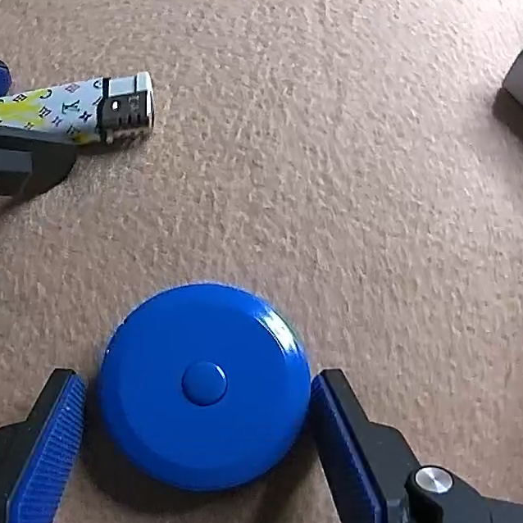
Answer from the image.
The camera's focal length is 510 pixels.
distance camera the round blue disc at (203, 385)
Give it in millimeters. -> 110 mm
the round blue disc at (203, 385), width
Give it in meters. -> 0.048 m
